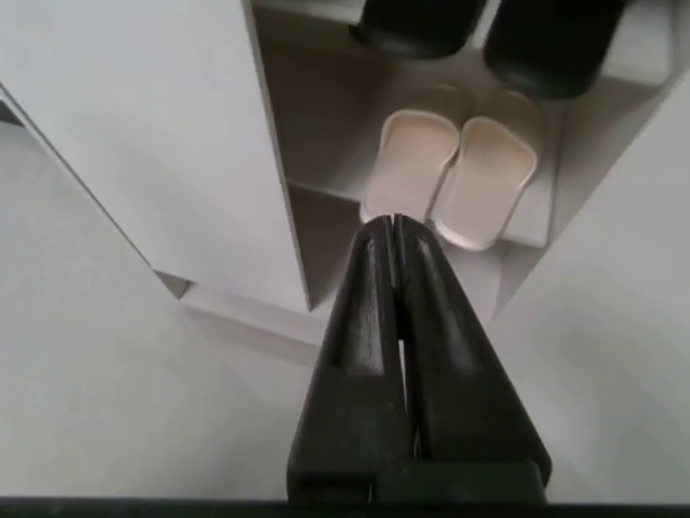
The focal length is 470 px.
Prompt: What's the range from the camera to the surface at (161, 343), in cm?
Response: 86.7 cm

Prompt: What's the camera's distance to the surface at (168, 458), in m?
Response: 0.782 m

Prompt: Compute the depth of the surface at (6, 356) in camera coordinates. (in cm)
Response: 88.0 cm

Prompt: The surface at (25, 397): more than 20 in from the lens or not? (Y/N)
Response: Y

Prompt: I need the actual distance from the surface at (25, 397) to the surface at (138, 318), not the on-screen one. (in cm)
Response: 22.4 cm

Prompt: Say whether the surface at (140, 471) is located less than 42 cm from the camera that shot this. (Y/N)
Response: N

